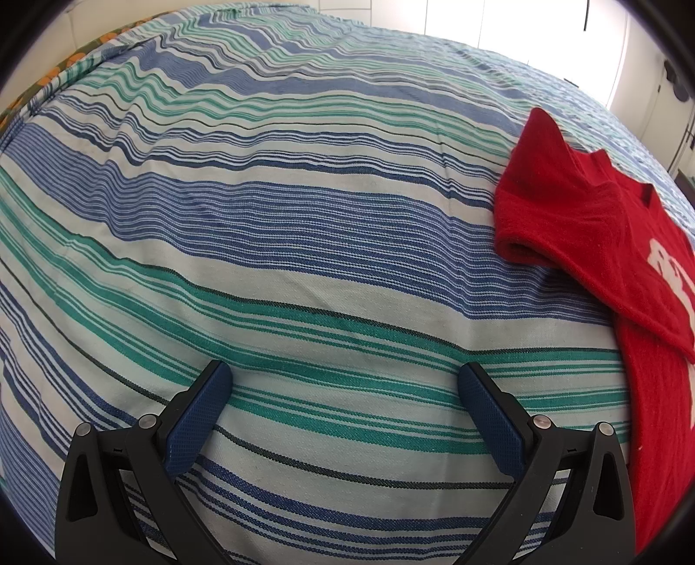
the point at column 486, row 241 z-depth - 11.8 cm
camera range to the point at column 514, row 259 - 11.3 cm
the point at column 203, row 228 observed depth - 11.9 cm
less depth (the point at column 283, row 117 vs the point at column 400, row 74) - the point at column 283, row 117
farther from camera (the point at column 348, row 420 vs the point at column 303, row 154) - the point at column 303, row 154
